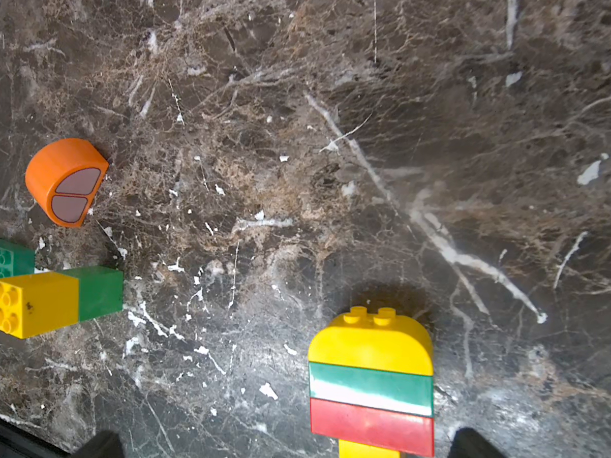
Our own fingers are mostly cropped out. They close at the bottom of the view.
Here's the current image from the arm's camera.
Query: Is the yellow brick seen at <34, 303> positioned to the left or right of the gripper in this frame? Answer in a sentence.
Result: Measured against the claw, the yellow brick seen at <34, 303> lies left.
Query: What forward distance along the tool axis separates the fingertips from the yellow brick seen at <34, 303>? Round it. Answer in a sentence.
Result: Along where the gripper points, the separation between its tips and the yellow brick seen at <34, 303> is 5 in.
